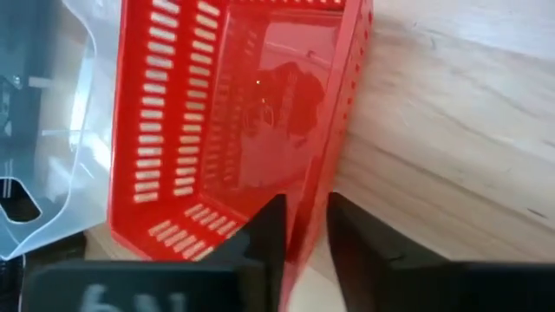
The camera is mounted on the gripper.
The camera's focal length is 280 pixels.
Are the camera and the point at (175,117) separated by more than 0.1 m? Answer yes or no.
Yes.
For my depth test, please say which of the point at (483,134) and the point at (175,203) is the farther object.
The point at (175,203).
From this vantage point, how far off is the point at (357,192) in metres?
0.153 m.
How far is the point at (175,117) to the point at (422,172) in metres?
0.137 m.
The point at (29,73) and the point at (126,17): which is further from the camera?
The point at (29,73).
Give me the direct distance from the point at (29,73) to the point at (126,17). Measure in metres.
0.281 m.
